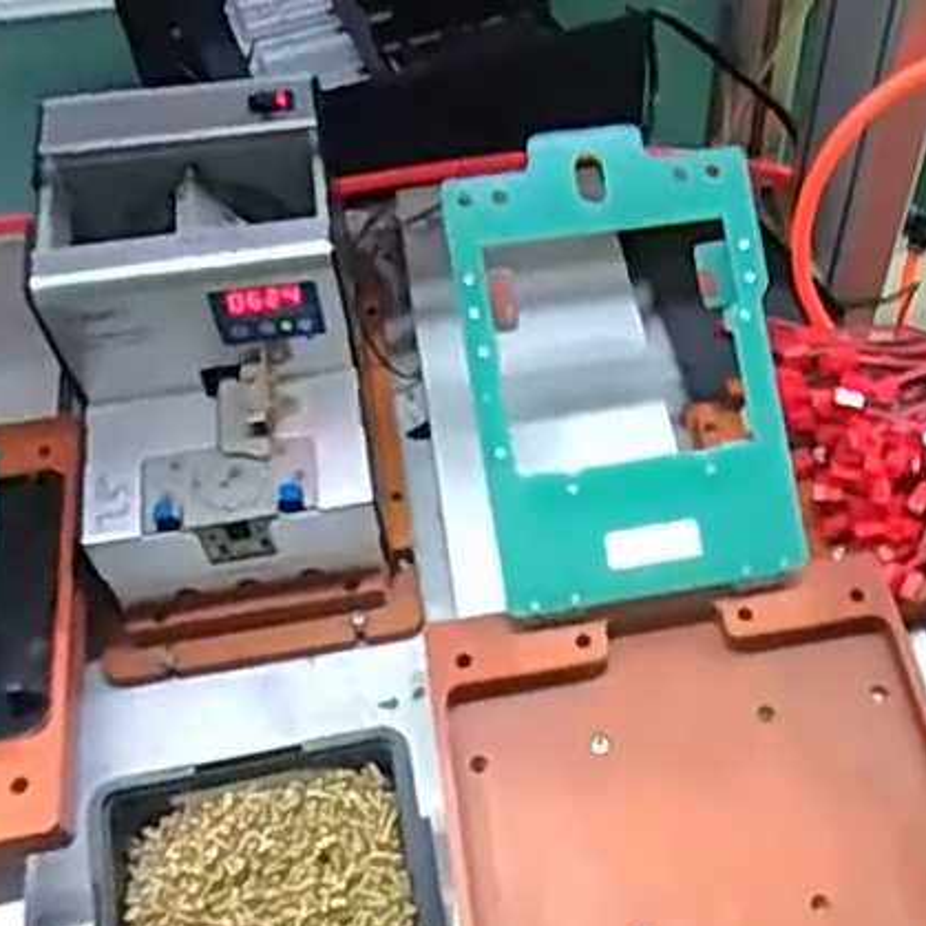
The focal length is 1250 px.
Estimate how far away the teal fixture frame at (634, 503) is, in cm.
53.6
